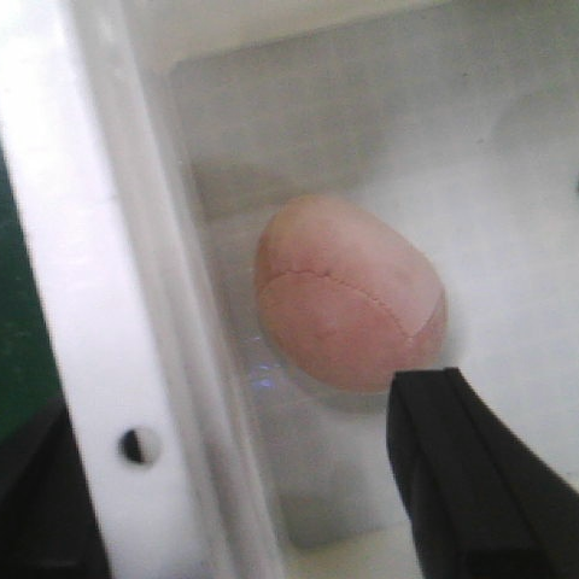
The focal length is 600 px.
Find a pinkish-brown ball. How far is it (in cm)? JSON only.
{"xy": [352, 298], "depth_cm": 22.7}
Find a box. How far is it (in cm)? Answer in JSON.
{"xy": [291, 123], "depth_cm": 30.4}
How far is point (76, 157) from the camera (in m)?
0.088
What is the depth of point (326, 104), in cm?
30.5
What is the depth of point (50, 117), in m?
0.088
